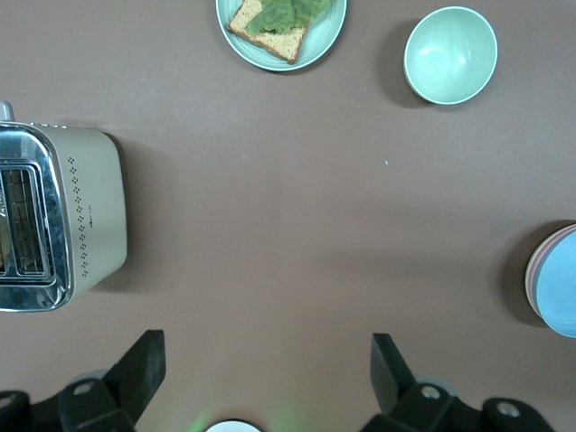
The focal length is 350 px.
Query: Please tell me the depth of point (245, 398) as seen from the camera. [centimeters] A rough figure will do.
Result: 68
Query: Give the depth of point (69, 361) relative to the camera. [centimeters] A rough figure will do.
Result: 68
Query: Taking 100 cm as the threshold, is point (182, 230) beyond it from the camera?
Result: no
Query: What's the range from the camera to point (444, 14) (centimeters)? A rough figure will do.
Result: 52
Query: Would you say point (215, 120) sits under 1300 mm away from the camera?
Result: yes
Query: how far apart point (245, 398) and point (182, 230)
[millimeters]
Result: 355
